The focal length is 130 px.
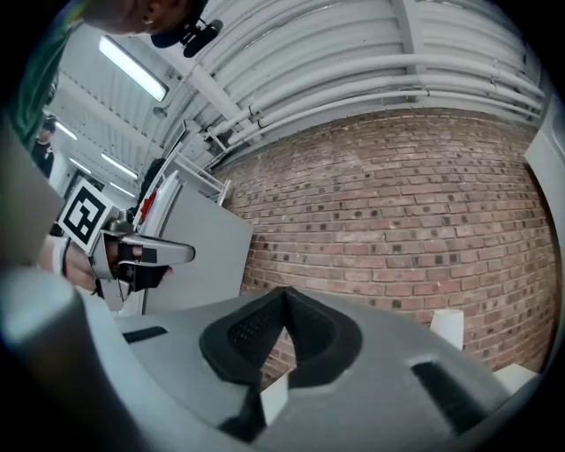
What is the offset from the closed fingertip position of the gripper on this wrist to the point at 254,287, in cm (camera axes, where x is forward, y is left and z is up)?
(64.7, 17.4, -35.2)

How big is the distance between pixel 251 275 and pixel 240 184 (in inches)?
36.71

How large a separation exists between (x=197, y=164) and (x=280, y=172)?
5.588ft

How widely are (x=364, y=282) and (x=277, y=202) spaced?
714mm

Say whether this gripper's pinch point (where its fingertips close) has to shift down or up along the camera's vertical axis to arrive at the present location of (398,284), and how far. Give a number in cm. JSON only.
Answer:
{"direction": "down", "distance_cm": 20.9}

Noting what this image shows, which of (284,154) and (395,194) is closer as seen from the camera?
(395,194)

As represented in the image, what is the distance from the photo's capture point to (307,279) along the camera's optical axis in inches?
24.61

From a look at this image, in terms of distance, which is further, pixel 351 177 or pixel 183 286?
pixel 351 177

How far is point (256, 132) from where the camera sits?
121.2 cm

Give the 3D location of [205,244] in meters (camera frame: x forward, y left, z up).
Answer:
(0.561, 0.367, -0.107)

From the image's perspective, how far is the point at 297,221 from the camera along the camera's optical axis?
79.1 centimetres

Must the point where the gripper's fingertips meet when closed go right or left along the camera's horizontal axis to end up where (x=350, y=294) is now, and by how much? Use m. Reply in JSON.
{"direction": "right", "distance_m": 0.298}

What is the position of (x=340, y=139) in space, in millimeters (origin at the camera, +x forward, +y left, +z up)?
(882, -430, 623)

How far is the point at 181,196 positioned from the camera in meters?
0.470

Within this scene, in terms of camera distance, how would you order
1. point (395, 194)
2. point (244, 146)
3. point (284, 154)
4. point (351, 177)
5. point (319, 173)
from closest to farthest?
1. point (395, 194)
2. point (351, 177)
3. point (319, 173)
4. point (284, 154)
5. point (244, 146)

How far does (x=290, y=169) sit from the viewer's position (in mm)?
1021

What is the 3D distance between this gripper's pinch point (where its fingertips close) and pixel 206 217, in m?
0.593

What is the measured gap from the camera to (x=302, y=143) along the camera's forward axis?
1.084m

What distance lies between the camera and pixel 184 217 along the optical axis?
47.9 cm

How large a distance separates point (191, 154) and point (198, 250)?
1941mm

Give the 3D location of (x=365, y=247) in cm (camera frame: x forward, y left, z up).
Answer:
(54.9, -37.1, -12.1)

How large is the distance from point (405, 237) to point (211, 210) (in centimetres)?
91.0

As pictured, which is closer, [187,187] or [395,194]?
[187,187]

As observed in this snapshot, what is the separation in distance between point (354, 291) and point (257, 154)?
1.536 metres

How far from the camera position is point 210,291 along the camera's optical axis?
0.555 m

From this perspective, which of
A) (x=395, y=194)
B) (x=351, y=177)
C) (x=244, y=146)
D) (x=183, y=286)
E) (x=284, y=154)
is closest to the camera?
(x=183, y=286)

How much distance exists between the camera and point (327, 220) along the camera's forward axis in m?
0.696
